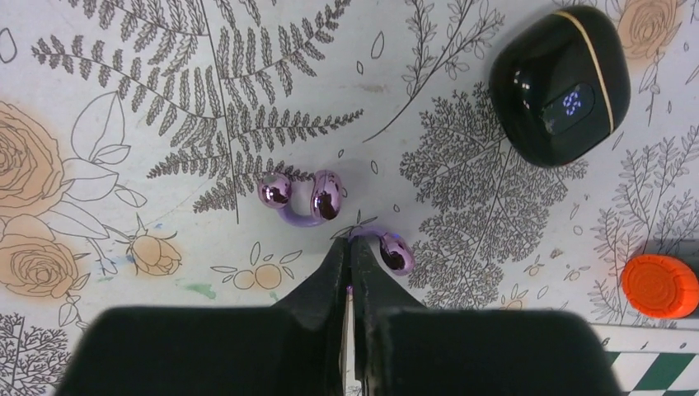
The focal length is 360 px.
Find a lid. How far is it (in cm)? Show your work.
Position in the image: (659, 280)
Endpoints: (660, 255), (660, 317)
Size in the image = 317 - 255 = 62 px
True size: about 3.1 cm
Distance = focal length * true size / size in the image = 360 * 3.1 / 62 = 18.0 cm
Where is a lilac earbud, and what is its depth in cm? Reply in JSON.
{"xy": [275, 185], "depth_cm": 12.5}
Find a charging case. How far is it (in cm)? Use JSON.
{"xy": [559, 82], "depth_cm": 11.7}
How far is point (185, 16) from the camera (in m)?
0.106
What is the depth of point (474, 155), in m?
0.148
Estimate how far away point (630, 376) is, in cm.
24.8
